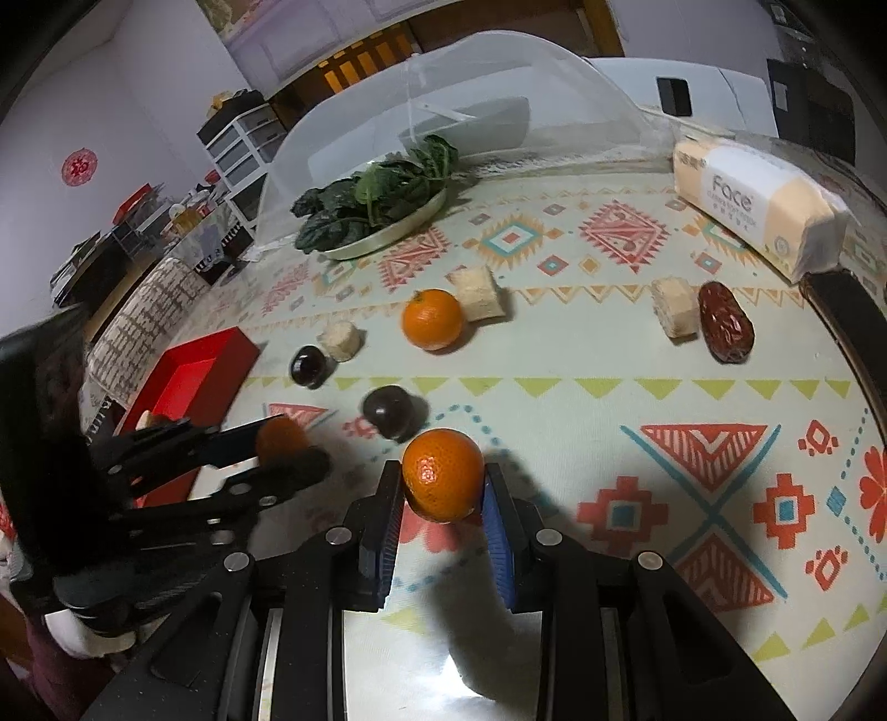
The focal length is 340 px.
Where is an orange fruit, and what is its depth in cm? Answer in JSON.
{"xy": [442, 461], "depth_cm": 10.7}
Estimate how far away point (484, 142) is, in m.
0.318
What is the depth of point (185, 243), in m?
1.157
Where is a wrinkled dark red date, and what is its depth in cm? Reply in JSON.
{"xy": [728, 331], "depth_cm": 11.2}
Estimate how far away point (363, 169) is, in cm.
50.7
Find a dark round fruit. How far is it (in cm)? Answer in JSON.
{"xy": [386, 406], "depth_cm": 16.5}
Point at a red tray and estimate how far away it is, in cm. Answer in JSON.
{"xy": [173, 386], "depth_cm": 36.2}
